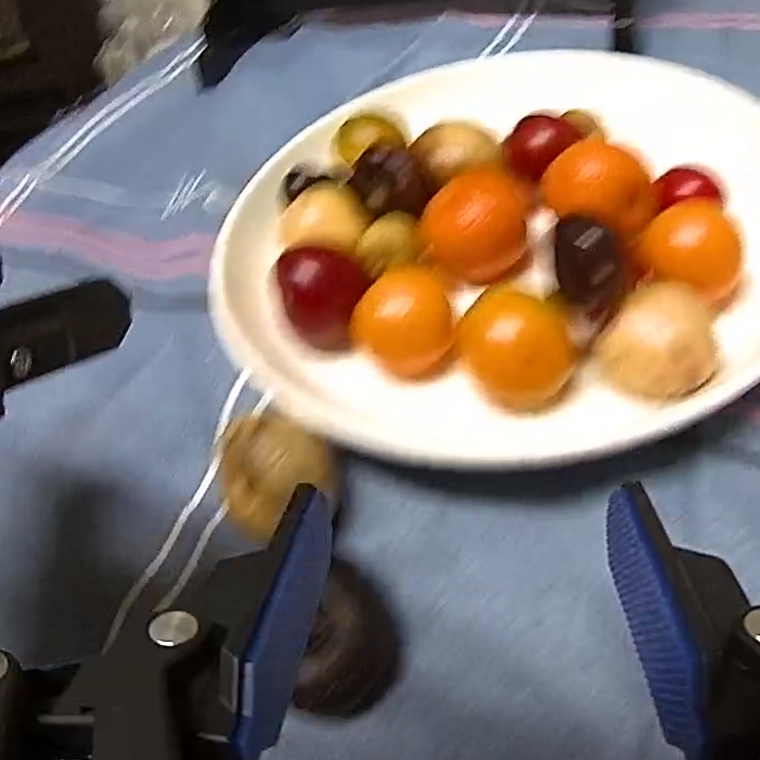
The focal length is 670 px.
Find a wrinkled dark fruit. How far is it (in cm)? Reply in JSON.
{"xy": [387, 182], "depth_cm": 27.1}
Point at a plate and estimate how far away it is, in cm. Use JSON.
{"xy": [677, 114], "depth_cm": 31.0}
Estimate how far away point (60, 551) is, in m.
0.209
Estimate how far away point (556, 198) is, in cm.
25.3
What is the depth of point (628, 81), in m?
0.327
